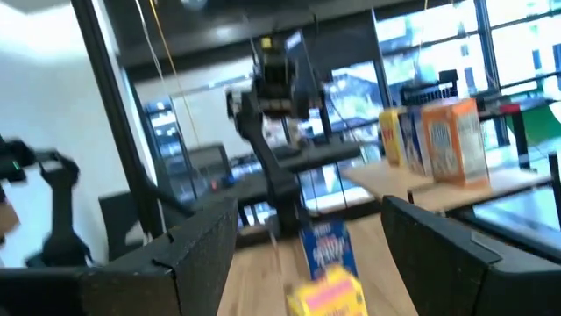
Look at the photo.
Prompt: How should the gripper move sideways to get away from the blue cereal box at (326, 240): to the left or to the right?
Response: Left

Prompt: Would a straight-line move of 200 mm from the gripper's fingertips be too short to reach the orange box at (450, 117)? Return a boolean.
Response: True

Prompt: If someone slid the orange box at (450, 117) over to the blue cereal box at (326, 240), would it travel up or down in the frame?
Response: Down

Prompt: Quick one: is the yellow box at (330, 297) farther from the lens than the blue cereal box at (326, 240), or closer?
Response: Closer

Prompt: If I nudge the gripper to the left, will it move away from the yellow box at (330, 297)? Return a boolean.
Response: True

